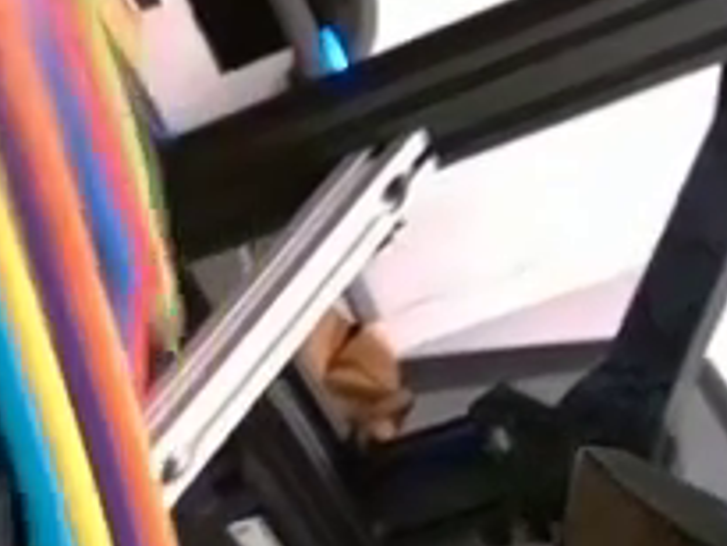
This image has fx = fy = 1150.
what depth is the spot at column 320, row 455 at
53 cm
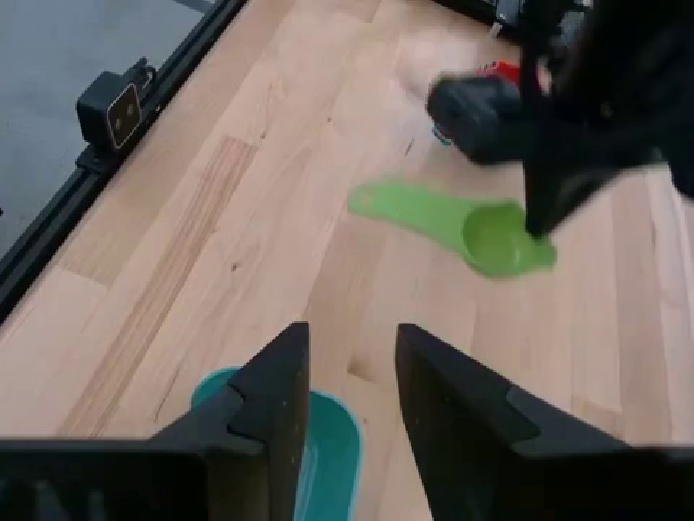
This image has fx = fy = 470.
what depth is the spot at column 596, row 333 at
46 cm
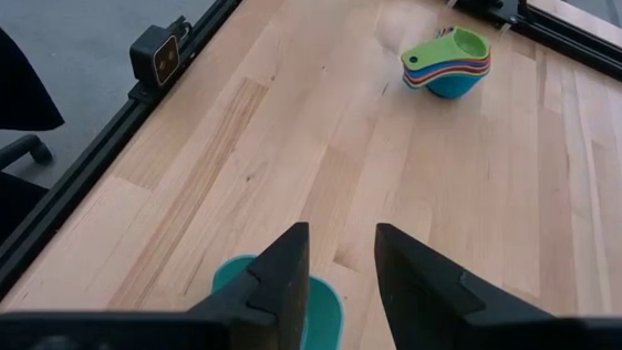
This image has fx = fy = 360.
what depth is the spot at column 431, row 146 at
47 cm
